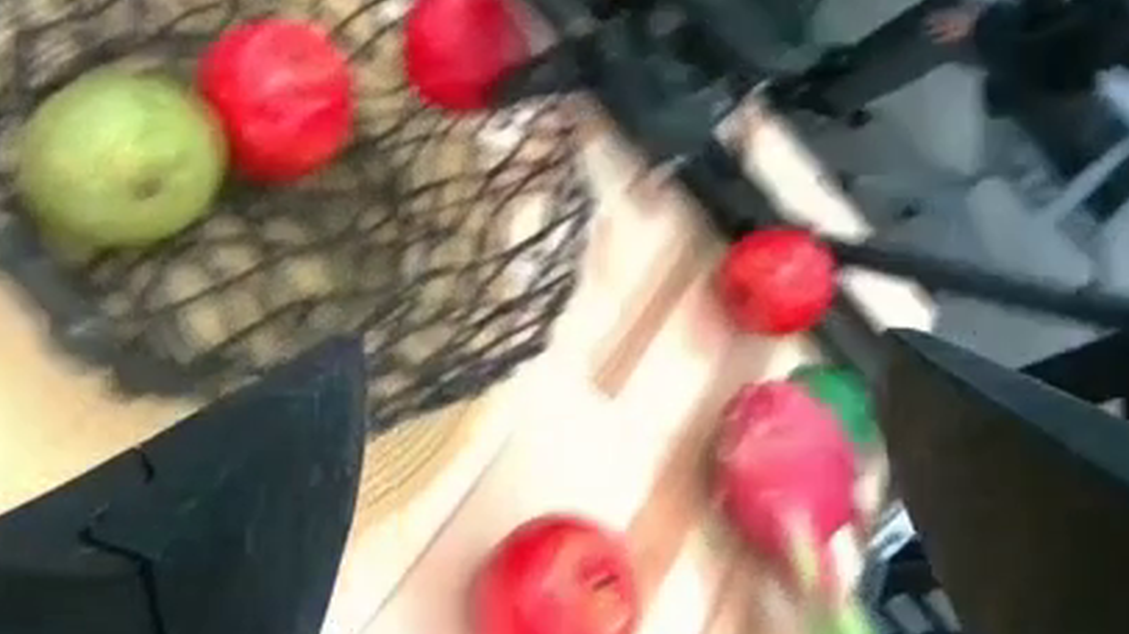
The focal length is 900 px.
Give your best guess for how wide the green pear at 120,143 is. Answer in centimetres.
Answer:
From the image, the width of the green pear at 120,143 is estimated at 8.5 cm.
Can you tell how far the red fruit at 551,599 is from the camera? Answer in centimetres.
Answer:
The red fruit at 551,599 lies at roughly 41.8 cm from the camera.
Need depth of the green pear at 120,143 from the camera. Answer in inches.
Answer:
In camera coordinates, the green pear at 120,143 has a depth of 14.4 in.
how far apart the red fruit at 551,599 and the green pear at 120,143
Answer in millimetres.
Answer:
Measured point to point, the red fruit at 551,599 and the green pear at 120,143 are 277 mm apart.
